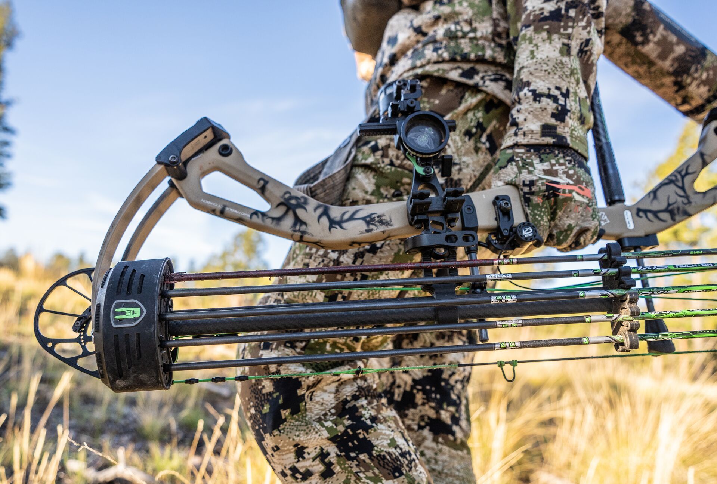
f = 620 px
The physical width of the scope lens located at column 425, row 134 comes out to 0.04 m.
